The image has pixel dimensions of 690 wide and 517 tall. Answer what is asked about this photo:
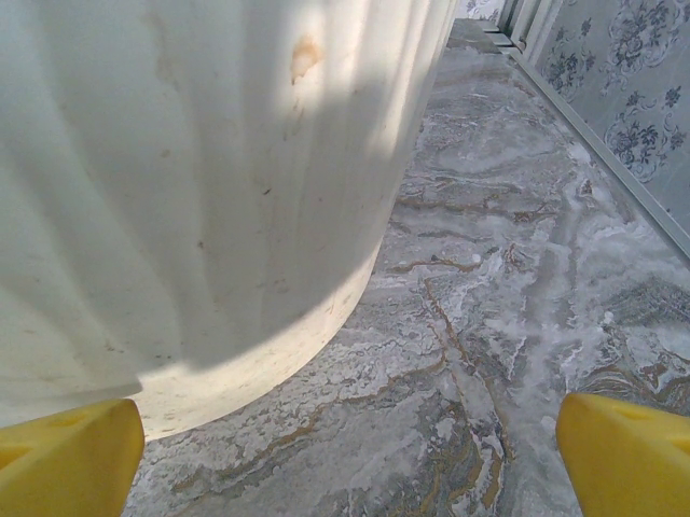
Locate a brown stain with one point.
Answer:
(305, 54)

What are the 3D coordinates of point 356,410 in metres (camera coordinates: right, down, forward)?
(0.004, 0.055, 0.153)

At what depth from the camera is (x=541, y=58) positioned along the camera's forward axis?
16.56 inches

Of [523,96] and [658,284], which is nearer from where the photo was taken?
[658,284]

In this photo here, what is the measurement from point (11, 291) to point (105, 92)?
1.40 inches

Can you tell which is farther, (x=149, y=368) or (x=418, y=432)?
(x=418, y=432)

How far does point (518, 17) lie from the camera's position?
0.42m

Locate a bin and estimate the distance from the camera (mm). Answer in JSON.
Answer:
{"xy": [194, 194], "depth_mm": 64}

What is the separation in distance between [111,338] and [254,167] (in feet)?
0.15

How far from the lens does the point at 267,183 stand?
71mm

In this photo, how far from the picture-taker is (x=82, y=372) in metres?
0.09

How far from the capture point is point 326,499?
13.5cm

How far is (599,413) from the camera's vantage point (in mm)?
80

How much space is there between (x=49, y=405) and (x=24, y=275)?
4.7 cm

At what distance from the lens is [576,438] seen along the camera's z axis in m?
0.09

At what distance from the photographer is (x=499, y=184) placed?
242 millimetres

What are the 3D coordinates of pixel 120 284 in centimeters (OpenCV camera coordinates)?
(-3.8, 0.4, 7.0)

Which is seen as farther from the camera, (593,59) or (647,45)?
(593,59)

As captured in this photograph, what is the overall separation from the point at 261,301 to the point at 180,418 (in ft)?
0.19
